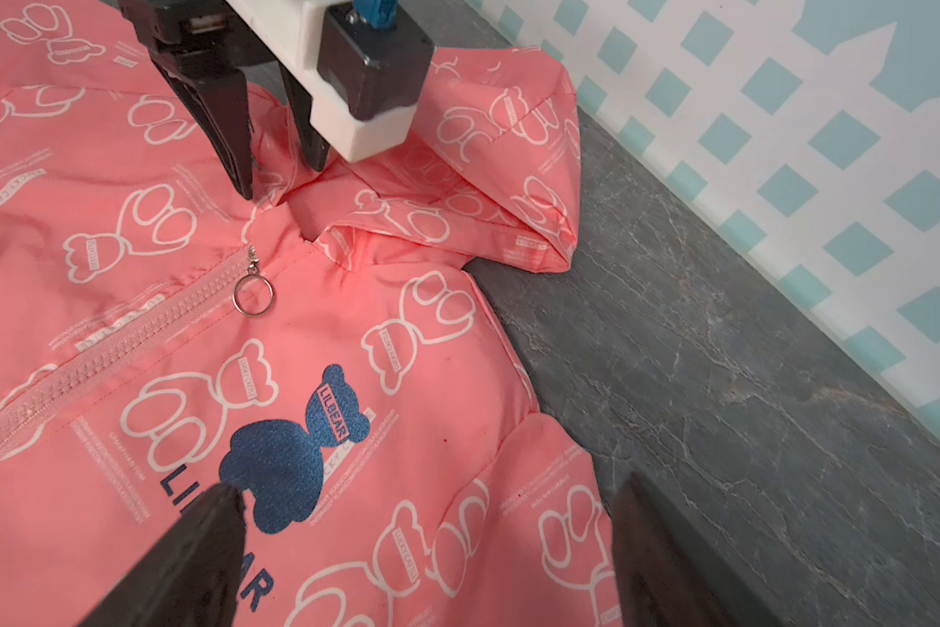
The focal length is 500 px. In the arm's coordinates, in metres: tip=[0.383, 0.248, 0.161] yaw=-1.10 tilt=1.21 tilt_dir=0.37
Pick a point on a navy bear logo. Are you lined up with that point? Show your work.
Navy bear logo: at (289, 470)
Going straight down, the gripper lands at: (333, 626)
Error right in the picture: about -0.026 m
Error up in the picture: about 0.054 m
Picture right, in the arm's axes = (cos(yaw), sin(yaw)) = (cos(-1.10), sin(-1.10)) = (0.454, -0.891)
Picture up, in the arm's axes = (-sin(yaw), cos(yaw)) = (0.891, 0.454)
Move = error right * picture right + error up * picture up = -0.026 * (0.454, -0.891) + 0.054 * (0.891, 0.454) = (0.036, 0.048) m
Goal = tip + move = (0.383, 0.248) + (0.036, 0.048) = (0.419, 0.296) m
Length of the move = sqrt(0.036^2 + 0.048^2) = 0.060 m
Lined up (within 0.02 m)? 0.060 >= 0.02, so no
